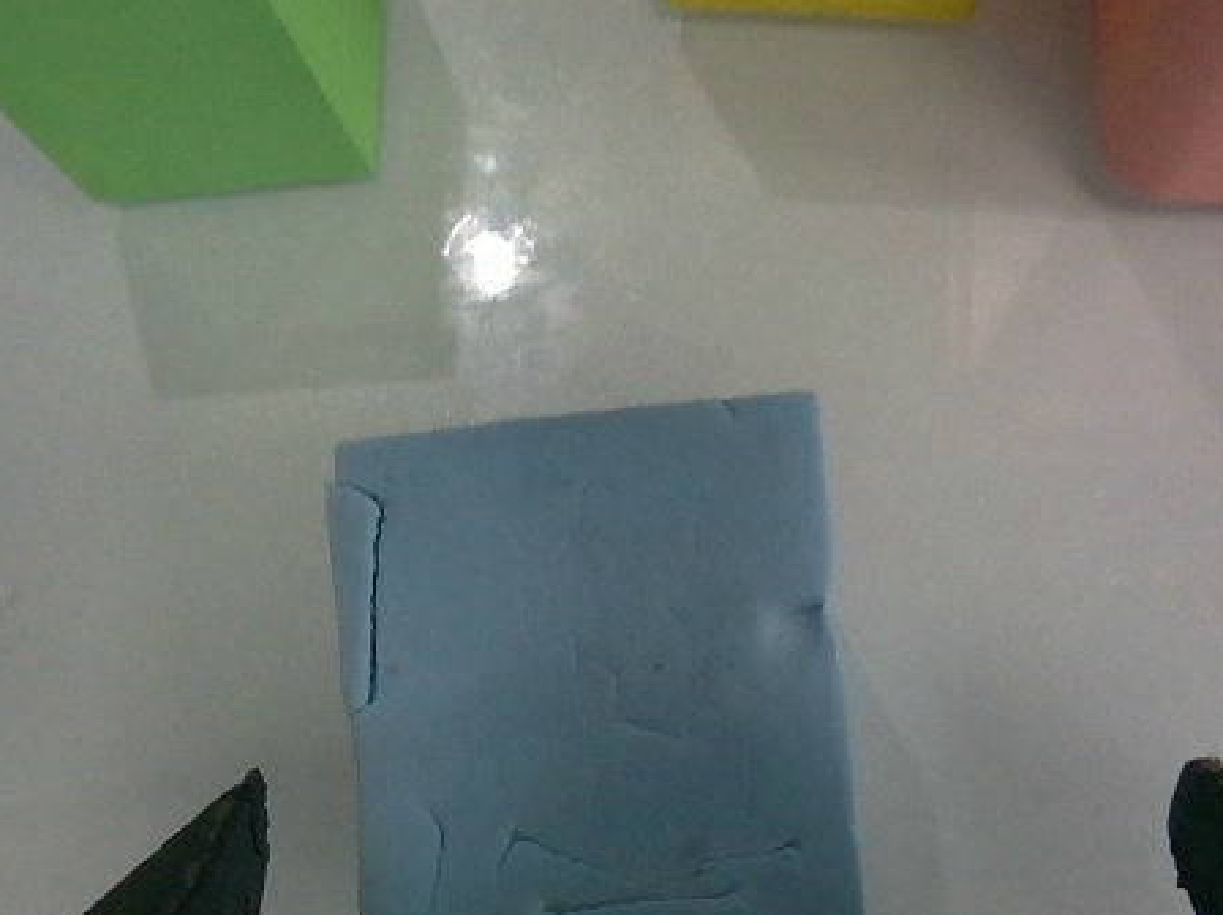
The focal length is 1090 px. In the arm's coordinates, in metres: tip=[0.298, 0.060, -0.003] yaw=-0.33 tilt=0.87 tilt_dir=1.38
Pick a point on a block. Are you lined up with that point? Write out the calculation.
Block: pixel (181, 39)
Spot straight below the gripper: (673, 804)
Offset right in the image: about -0.079 m
Offset up in the image: about 0.123 m
Image right, in the arm's axes = (cos(yaw), sin(yaw)) = (cos(-0.33), sin(-0.33)) = (0.946, -0.324)
Image up, in the arm's axes = (-sin(yaw), cos(yaw)) = (0.324, 0.946)
Move = offset right * image right + offset up * image up = -0.079 * (0.946, -0.324) + 0.123 * (0.324, 0.946) = (-0.035, 0.142) m
Goal = tip + move = (0.298, 0.060) + (-0.035, 0.142) = (0.263, 0.202) m
Length of the move = sqrt((-0.035)^2 + 0.142^2) = 0.146 m
Lined up (within 0.02 m)? 0.146 >= 0.02, so no
